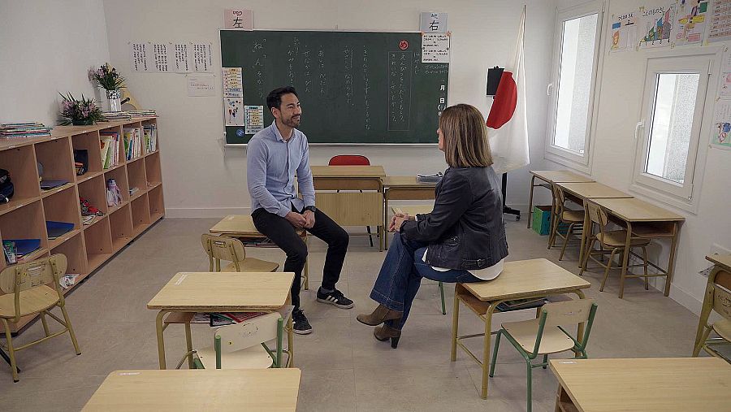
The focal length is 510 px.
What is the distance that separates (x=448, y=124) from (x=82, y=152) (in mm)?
3521

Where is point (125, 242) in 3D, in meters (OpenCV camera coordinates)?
(-2.46, 0.37, 5.24)

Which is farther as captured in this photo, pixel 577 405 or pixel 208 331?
pixel 208 331

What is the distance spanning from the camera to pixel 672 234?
4020 mm

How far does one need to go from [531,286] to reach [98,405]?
6.68 feet

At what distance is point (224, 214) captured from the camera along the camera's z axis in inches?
255

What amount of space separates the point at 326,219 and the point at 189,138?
10.2 ft

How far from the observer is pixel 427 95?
6.25m

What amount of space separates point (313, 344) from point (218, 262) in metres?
0.86

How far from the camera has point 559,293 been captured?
8.78 ft

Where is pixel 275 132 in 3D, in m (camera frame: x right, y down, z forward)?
(-0.65, -0.54, 3.71)

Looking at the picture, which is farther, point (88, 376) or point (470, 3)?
point (470, 3)

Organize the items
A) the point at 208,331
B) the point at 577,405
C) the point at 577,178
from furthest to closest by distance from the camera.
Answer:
1. the point at 577,178
2. the point at 208,331
3. the point at 577,405

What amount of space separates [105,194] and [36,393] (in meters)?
2.38

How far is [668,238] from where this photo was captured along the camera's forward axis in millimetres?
4121

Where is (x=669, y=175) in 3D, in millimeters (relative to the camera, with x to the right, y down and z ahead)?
(2562, -253, 4312)

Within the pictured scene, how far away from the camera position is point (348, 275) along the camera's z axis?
14.9 ft

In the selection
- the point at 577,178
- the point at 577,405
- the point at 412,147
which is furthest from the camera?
the point at 412,147

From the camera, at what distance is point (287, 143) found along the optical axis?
3775 millimetres

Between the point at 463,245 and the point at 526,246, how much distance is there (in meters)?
2.80

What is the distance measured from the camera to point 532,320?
2855 millimetres

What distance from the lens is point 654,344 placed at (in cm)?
339

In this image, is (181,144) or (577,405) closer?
(577,405)
